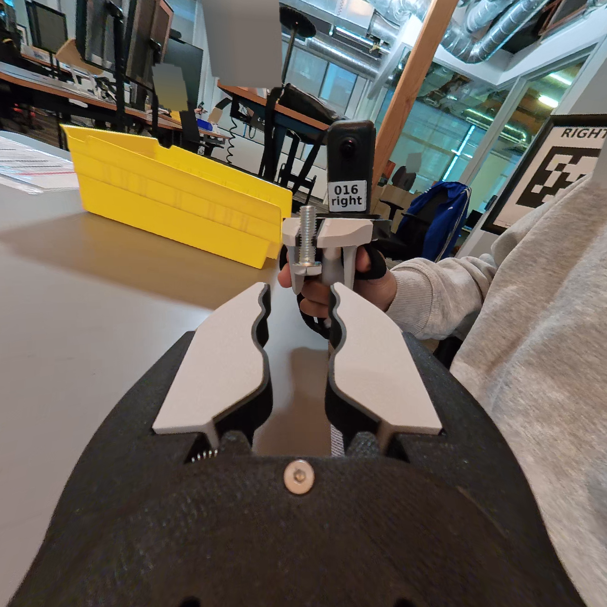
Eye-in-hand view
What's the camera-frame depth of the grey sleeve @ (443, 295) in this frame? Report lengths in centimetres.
Maybe 32.3 centimetres.

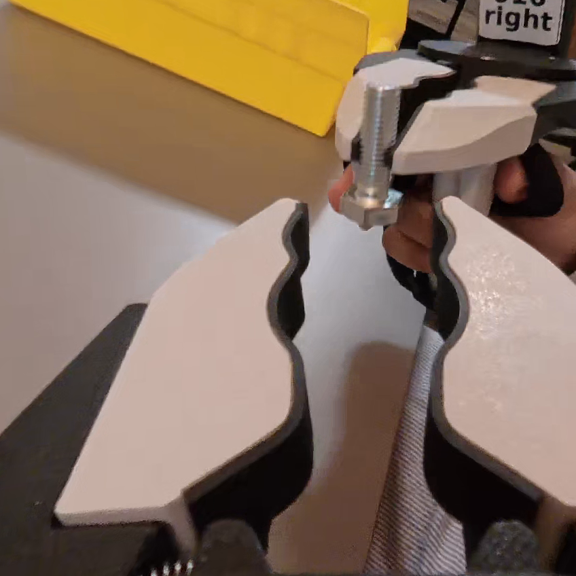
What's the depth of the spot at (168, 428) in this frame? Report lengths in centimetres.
Maybe 7.8 centimetres.

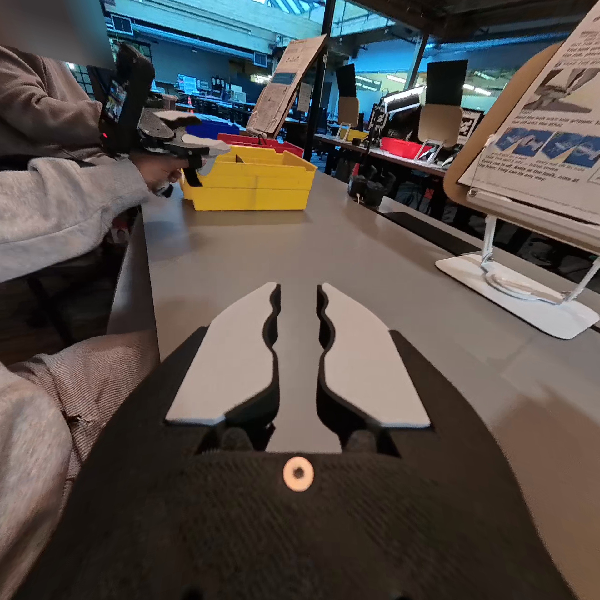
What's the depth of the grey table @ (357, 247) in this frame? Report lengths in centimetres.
Maybe 51.5 centimetres.

